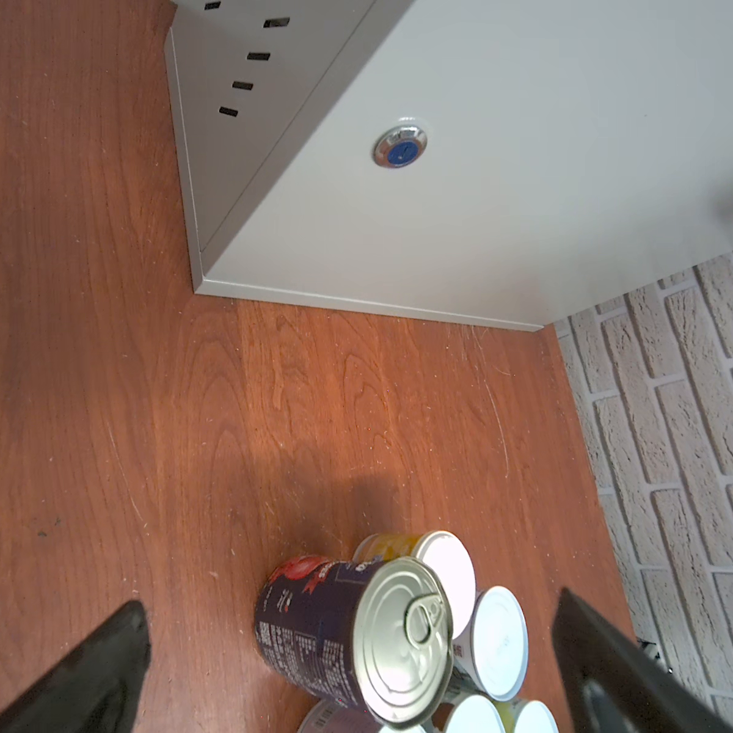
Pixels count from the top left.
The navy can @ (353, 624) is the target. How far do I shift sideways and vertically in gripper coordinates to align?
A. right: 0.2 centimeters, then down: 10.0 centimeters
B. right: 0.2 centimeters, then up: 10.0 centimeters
A. right: 0.2 centimeters, then down: 10.0 centimeters

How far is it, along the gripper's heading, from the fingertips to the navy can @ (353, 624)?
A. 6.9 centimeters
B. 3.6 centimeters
A. 6.9 centimeters

